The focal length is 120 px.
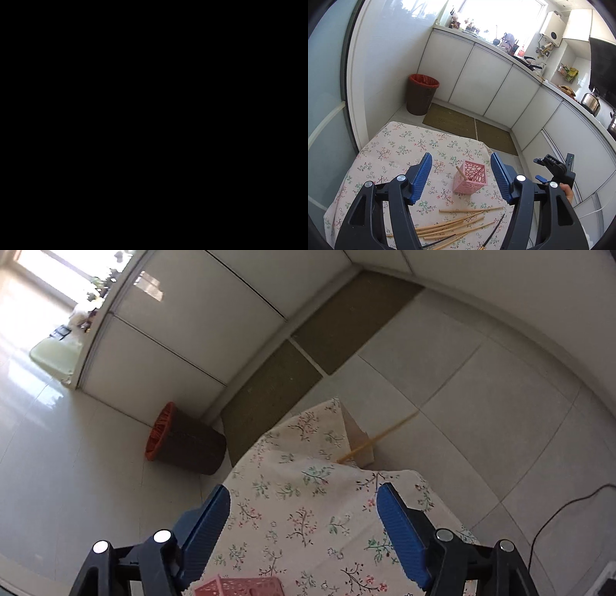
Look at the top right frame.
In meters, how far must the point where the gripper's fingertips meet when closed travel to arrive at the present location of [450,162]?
0.328

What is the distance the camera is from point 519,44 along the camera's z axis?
4.199ft

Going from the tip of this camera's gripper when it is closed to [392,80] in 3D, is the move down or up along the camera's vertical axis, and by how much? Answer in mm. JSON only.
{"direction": "up", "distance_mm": 325}

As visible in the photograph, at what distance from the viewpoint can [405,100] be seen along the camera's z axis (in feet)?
3.362

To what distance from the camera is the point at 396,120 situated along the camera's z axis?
2.750ft

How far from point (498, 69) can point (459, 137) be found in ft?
2.655

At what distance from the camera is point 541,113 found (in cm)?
94.7

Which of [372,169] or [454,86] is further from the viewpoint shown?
[454,86]

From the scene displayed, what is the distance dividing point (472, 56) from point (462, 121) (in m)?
0.645

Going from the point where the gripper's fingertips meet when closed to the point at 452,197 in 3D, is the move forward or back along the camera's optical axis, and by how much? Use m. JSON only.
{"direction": "forward", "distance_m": 0.202}

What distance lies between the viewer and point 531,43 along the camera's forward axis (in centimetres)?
118.2

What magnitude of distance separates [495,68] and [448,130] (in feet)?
2.359

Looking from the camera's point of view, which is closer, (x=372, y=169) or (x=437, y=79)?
(x=372, y=169)

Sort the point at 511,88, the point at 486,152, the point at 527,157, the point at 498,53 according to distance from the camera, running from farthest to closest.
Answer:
the point at 511,88, the point at 527,157, the point at 498,53, the point at 486,152

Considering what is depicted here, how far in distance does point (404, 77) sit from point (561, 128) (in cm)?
127.8

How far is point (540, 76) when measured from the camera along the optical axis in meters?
1.233

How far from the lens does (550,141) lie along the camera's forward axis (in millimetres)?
765

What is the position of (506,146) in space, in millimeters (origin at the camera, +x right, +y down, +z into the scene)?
(471, 223, 1183)

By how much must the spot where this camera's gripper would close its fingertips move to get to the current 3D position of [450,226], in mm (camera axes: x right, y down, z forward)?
(-35, 253, 117)

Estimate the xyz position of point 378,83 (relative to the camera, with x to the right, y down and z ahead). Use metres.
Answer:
(-0.433, -0.216, 0.465)

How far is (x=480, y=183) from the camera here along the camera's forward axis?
0.299 m

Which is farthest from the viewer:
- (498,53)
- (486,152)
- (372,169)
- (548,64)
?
(548,64)

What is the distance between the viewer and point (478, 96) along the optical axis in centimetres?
116.5

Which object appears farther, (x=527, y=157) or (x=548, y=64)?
(x=548, y=64)

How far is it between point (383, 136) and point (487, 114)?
1088 millimetres

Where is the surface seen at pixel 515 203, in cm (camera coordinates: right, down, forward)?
(3.4, 4.9, 5.8)

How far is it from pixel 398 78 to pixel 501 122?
1.160m
